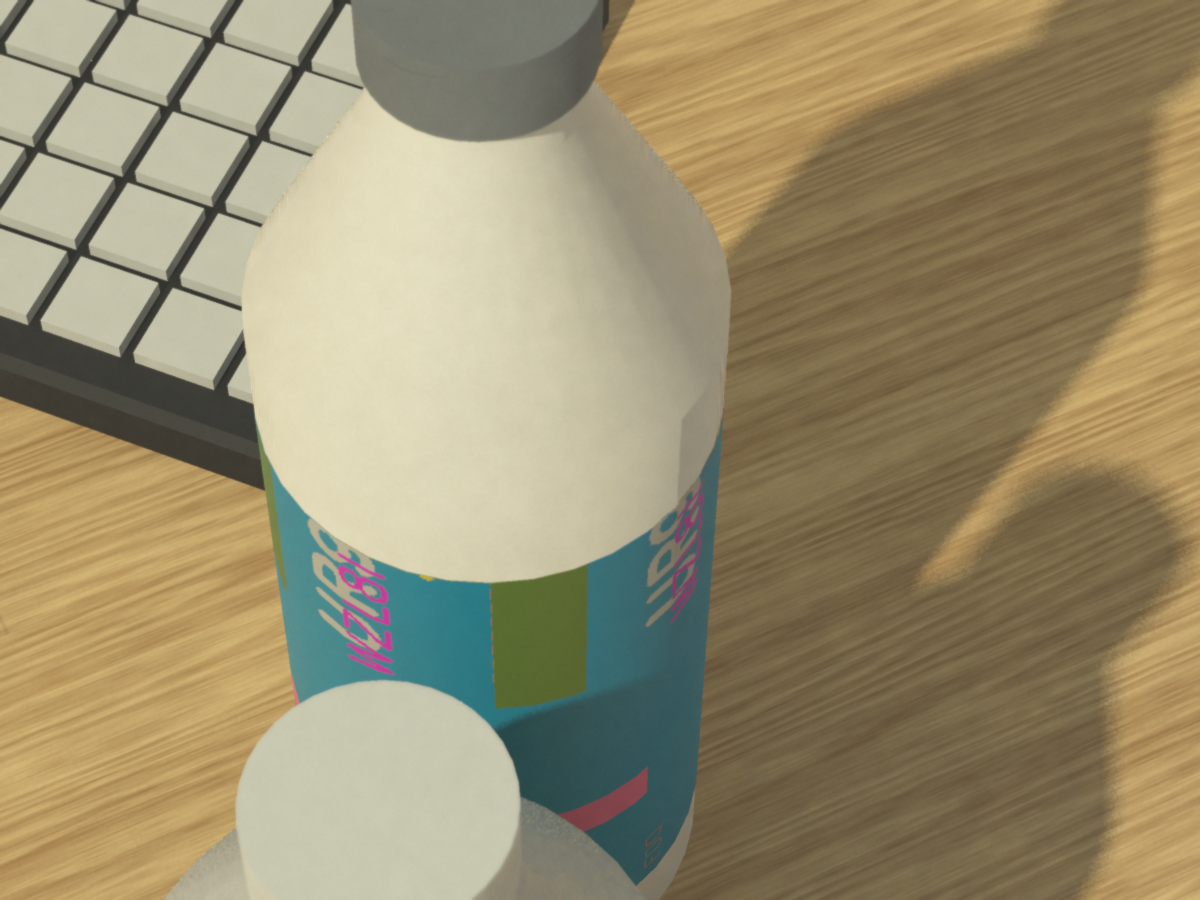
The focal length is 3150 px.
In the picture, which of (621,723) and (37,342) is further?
(37,342)

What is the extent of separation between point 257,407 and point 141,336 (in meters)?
0.157

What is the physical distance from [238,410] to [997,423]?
0.461ft

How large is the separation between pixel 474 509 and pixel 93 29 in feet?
0.798

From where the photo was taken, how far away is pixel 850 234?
2.008 feet

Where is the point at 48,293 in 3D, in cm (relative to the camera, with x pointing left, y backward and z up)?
(10.2, -58.5, 2.9)

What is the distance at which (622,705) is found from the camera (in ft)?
1.515

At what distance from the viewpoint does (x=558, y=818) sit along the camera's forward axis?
1.288 ft

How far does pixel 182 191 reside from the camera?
0.596m

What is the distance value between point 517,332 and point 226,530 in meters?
0.190

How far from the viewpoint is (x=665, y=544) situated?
0.434 metres

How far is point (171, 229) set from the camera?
0.590m

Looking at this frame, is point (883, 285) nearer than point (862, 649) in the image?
No

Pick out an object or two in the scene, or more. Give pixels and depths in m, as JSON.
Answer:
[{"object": "bottle", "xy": [500, 409], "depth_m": 0.399}]

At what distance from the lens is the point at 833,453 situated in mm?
583

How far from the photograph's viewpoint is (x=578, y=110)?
385mm

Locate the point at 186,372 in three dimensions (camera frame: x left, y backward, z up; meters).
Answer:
(0.075, -0.572, 0.014)

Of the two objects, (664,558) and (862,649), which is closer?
(664,558)
